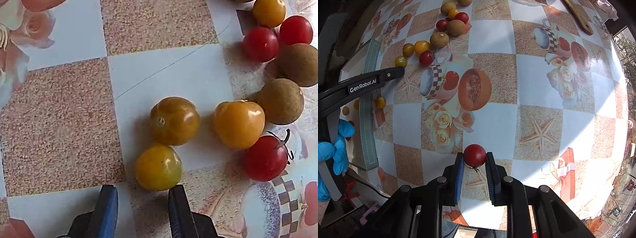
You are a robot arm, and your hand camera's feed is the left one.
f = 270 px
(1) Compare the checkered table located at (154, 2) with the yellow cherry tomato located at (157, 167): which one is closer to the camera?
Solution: The yellow cherry tomato, by the look of it.
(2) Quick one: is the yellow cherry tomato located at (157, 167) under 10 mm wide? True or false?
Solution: False
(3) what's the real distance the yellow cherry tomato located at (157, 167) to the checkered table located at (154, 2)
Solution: About 0.096 m.
